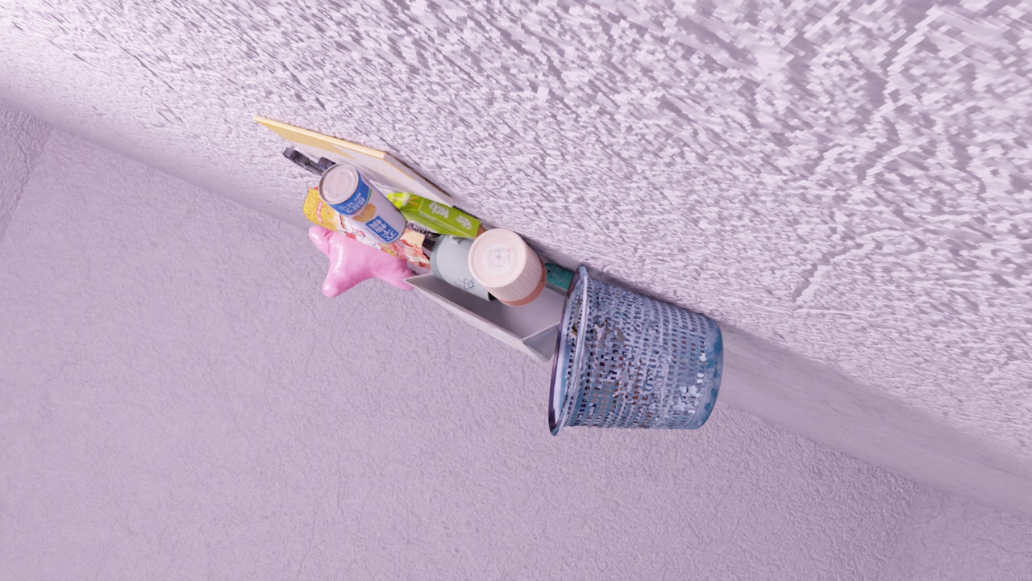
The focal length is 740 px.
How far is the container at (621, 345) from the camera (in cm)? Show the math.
Edge pixels: (630, 318), (630, 380)
Physical size ≈ 11.6 cm
Size in pixels = 380 − 318 = 62 px
Distance from the camera = focal length × physical size / size in pixels = 740 × 11.6 / 62 = 138.5 cm
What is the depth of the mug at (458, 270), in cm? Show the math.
Edge pixels: (431, 270), (495, 298)
Physical size ≈ 10.3 cm
Size in pixels = √((495 − 431)² + (298 − 270)²) = 70 px
Distance from the camera = focal length × physical size / size in pixels = 740 × 10.3 / 70 = 108.9 cm
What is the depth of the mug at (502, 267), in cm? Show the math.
Edge pixels: (476, 238), (536, 298)
Physical size ≈ 11.3 cm
Size in pixels = √((536 − 476)² + (298 − 238)²) = 85 px
Distance from the camera = focal length × physical size / size in pixels = 740 × 11.3 / 85 = 98.4 cm
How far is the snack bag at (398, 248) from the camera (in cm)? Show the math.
Edge pixels: (303, 201), (428, 256)
Physical size ≈ 21.0 cm
Size in pixels = √((428 − 303)² + (256 − 201)²) = 137 px
Distance from the camera = focal length × physical size / size in pixels = 740 × 21.0 / 137 = 113.4 cm
